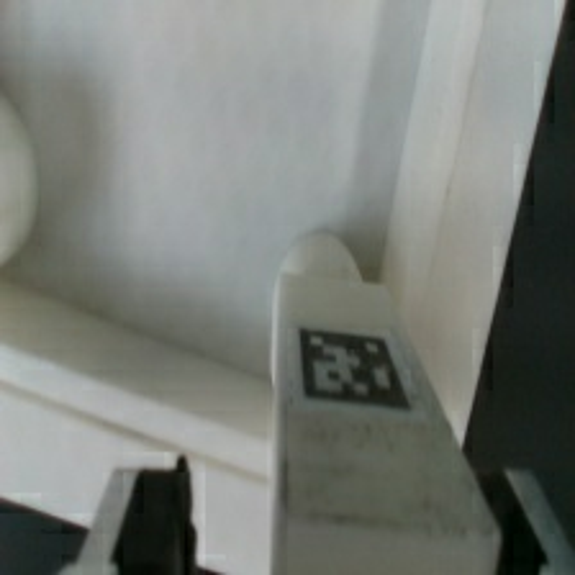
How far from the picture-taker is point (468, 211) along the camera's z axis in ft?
0.372

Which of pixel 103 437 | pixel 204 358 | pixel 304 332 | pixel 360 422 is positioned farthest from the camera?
pixel 204 358

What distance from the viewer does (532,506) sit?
2.91 inches

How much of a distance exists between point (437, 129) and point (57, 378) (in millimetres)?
113

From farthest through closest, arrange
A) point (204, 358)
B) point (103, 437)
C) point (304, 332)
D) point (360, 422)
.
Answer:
point (204, 358) > point (103, 437) > point (304, 332) > point (360, 422)

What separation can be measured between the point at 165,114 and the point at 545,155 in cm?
12.8

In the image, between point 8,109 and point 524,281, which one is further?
point 524,281

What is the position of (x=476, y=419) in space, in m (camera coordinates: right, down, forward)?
(0.070, 0.029, 0.155)

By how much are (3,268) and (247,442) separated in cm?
8.9

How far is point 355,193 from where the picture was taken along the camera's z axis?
13.6 centimetres

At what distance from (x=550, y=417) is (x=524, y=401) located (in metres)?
0.012

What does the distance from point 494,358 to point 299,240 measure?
78mm

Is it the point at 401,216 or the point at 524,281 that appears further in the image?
the point at 524,281

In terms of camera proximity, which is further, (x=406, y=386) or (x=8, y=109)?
(x=8, y=109)

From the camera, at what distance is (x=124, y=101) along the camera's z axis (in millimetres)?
129

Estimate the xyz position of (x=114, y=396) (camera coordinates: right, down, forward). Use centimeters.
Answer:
(-5.1, 1.8, 11.8)

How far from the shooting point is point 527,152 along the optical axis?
11.1 centimetres

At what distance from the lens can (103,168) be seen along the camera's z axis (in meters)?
0.132

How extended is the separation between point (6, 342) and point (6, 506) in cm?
5.5

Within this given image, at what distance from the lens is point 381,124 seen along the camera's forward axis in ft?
0.436

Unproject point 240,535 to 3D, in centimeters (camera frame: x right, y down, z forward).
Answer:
(-1.6, 4.4, 12.6)

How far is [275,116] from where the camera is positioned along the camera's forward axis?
0.131m

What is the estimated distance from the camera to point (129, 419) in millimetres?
119
